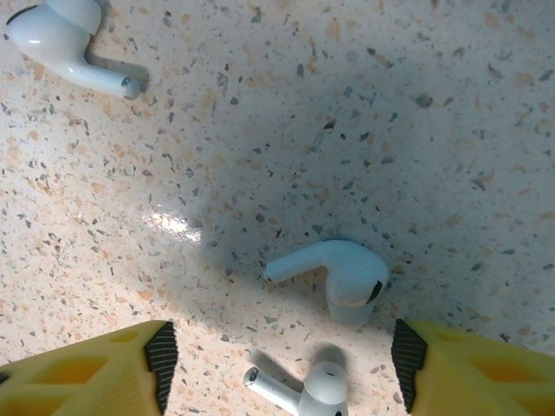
- camera range to the spot at pixel <503, 370> (mm): 69
- range the spot at pixel <503, 203> to the spot at pixel <502, 37> (mm): 38
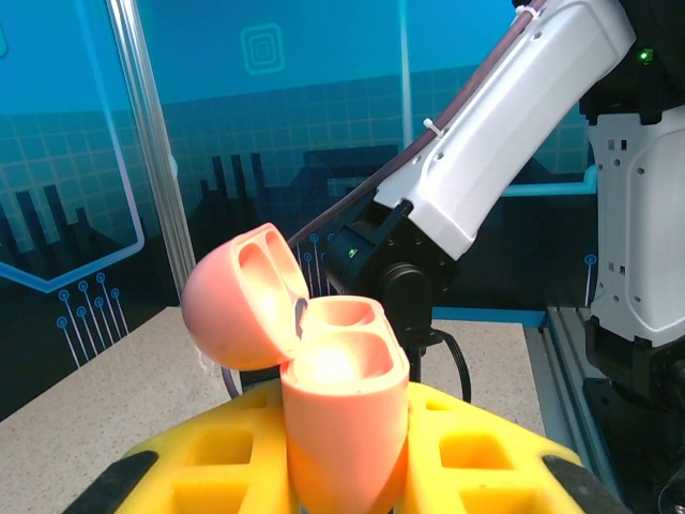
- camera range to the spot at pixel <476, 223> (mm): 261
- range the spot at pixel <414, 428> to the spot at pixel <158, 485> (mm): 39
